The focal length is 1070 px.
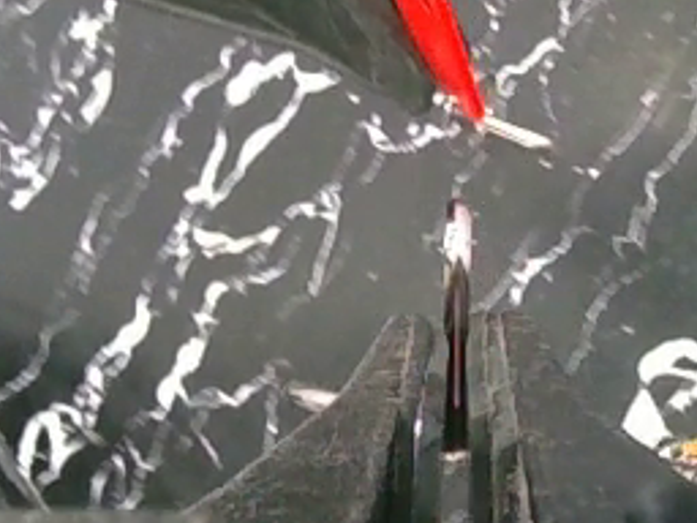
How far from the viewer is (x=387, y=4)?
19.1 cm

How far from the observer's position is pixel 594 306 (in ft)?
1.08

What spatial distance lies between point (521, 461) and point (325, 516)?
2.0 centimetres

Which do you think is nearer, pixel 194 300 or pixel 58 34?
pixel 194 300

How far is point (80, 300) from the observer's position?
470mm

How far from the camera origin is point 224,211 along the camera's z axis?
0.43 metres

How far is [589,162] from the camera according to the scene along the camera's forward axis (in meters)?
0.34

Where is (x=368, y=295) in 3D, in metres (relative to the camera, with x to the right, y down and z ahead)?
(0.008, 0.012, 0.381)

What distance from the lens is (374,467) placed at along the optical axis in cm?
9.0

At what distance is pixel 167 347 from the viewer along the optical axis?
0.43 metres

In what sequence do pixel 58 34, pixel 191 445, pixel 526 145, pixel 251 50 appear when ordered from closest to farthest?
pixel 526 145
pixel 191 445
pixel 251 50
pixel 58 34

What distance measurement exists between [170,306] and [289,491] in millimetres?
356

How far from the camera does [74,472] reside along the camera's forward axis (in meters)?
0.45

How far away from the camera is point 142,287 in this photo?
44.9cm

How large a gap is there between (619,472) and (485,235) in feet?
0.90

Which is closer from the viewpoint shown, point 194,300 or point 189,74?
point 194,300

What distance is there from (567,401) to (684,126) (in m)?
0.24

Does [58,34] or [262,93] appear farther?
[58,34]

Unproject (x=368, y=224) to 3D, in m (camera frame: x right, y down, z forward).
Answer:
(0.008, -0.013, 0.387)

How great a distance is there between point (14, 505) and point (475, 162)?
0.24 metres

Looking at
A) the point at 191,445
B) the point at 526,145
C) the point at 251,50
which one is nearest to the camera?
the point at 526,145

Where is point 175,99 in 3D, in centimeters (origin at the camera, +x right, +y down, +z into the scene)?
(-7.2, -6.9, 46.3)

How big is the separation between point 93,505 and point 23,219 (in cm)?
14.0
